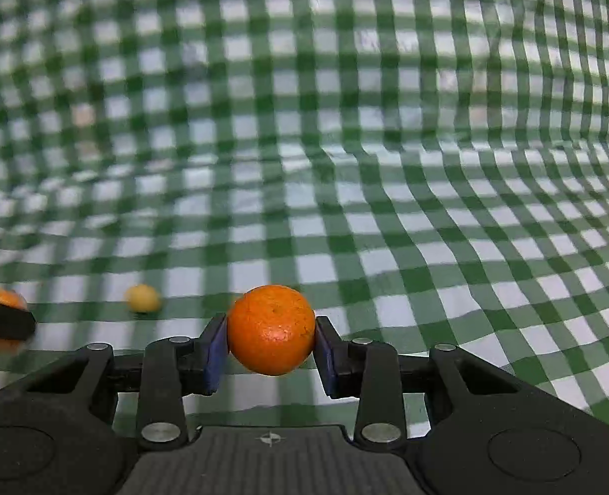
**Question:** How far away does pixel <76, 431> sit from the point where this was shot?
**Answer:** Approximately 5.0 cm.

**Question:** Is the distance from the camera to pixel <346, 390> greater than the distance to the yellow fruit near <144, 297>?
**Answer:** No.

**Question:** How much is the distance from the bare orange near <271, 329> to the yellow fruit near <144, 297>?
**Answer:** Approximately 20.8 cm.

**Question:** what is distance of pixel <377, 267> to the camera
**Answer:** Approximately 32.7 cm.

**Question:** What is the distance between the camera and the bare orange near <271, 329>?
**Answer:** Approximately 11.6 cm.

**Question:** Which would the camera see as farther away: pixel <263, 173> or pixel <302, 286>?
**Answer:** Pixel <263, 173>.

